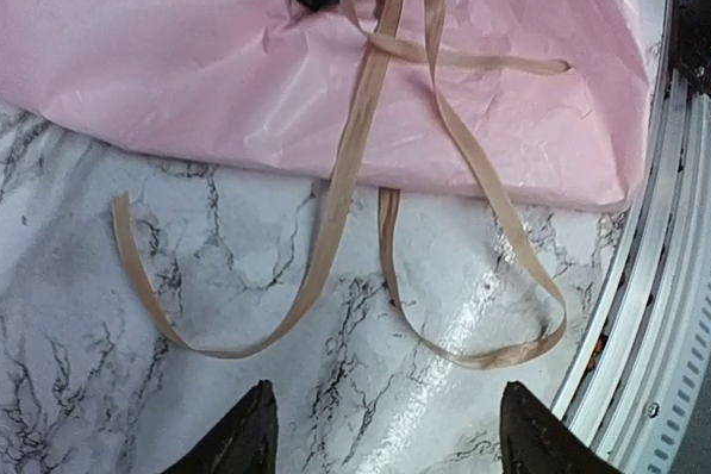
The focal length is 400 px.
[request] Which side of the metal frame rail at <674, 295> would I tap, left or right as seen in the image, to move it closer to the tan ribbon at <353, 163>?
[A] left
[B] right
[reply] B
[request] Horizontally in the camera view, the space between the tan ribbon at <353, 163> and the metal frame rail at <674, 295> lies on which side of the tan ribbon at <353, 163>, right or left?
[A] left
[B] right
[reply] B
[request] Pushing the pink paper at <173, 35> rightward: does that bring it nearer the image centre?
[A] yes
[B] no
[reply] A
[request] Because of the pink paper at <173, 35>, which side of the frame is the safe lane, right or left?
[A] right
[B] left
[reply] A
